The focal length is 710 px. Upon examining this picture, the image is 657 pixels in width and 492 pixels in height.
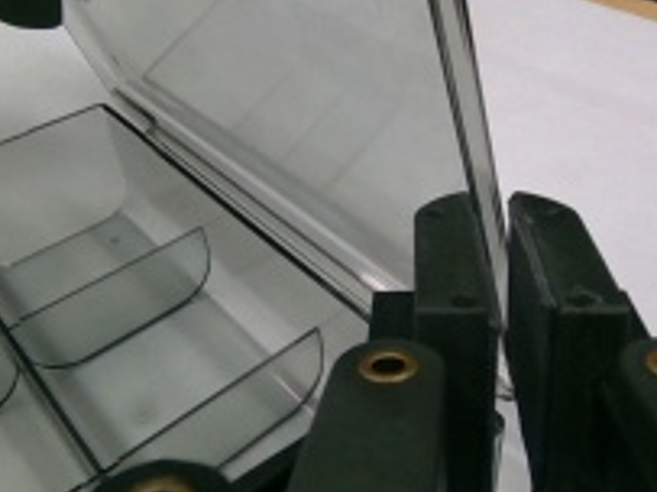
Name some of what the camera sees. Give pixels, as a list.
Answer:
- raised clear lid [283, 43]

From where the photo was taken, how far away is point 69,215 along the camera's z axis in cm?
26.1

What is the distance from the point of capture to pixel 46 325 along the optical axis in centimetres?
20.6

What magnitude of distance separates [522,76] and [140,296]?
20.8cm

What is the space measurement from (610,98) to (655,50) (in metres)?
0.060

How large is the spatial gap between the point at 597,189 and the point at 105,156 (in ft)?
0.590

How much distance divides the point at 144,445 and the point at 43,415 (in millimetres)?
55

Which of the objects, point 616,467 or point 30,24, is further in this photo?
point 30,24

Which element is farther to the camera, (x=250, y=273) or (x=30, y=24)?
(x=250, y=273)

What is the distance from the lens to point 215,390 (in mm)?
207

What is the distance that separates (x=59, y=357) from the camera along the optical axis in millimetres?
213

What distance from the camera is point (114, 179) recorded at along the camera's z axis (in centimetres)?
26.5

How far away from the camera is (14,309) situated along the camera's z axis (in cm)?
24.1

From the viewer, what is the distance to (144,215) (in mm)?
266

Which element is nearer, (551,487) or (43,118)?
(551,487)

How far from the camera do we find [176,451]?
0.173 meters

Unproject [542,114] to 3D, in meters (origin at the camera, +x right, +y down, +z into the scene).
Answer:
(0.095, -0.058, 0.301)

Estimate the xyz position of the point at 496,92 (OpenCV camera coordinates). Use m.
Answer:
(0.079, -0.072, 0.321)
